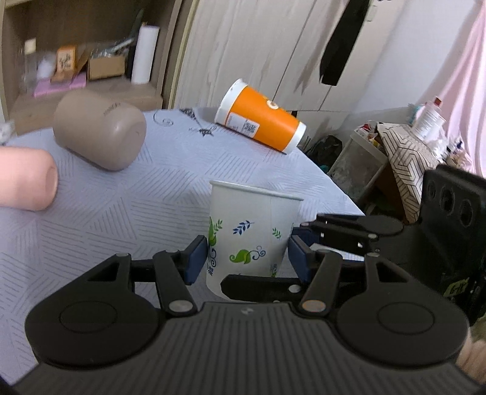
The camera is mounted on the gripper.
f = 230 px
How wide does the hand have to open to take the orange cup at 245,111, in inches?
2.7
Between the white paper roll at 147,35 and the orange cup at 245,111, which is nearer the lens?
orange cup
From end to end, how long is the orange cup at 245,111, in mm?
138
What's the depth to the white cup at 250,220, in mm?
130
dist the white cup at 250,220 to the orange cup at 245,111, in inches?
9.7
